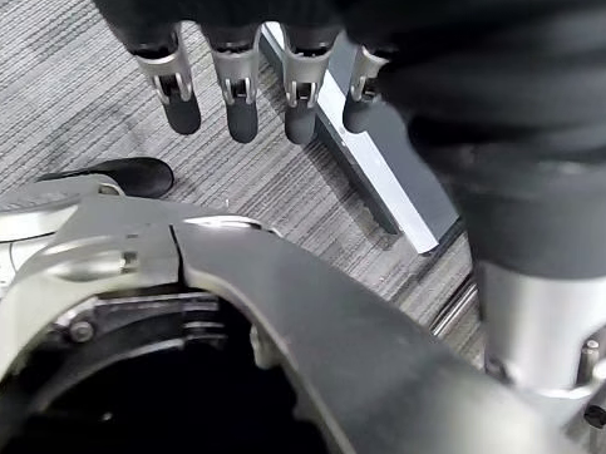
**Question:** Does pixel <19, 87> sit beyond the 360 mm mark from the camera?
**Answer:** yes

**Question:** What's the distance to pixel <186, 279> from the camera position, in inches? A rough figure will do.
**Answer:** 4 in

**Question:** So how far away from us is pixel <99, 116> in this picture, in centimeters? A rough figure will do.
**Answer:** 54 cm

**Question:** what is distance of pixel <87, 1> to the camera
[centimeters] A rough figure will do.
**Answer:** 52 cm

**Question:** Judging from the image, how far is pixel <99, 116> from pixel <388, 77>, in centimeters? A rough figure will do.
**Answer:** 58 cm

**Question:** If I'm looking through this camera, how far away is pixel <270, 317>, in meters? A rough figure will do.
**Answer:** 0.08 m

